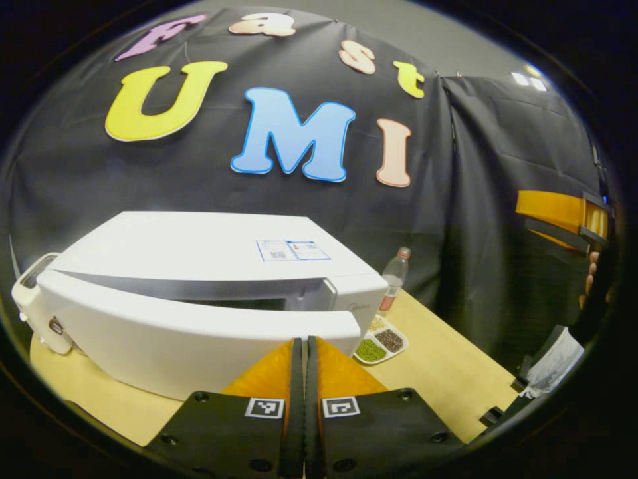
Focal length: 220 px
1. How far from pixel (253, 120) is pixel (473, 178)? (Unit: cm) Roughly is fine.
86 cm
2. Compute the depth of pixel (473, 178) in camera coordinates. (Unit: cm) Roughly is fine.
69 cm
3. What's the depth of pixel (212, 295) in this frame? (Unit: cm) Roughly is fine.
19 cm
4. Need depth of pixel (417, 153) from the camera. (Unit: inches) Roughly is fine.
30 in
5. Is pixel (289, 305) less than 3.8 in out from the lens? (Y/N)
N
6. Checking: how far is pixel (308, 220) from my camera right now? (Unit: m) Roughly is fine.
0.47 m
